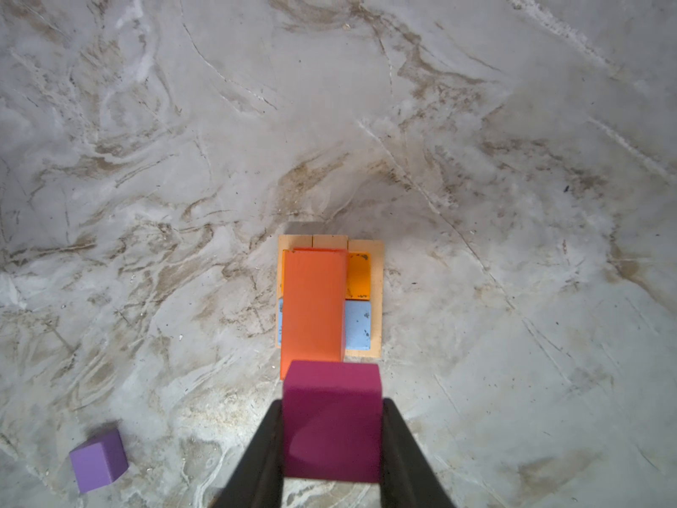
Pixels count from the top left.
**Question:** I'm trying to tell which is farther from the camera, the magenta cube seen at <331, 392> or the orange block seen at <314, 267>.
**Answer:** the orange block

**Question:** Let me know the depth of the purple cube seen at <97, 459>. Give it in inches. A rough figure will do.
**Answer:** 8 in

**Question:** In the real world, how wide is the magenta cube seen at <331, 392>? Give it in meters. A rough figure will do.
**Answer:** 0.03 m

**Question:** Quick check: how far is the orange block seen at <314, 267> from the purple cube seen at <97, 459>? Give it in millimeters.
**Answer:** 228 mm

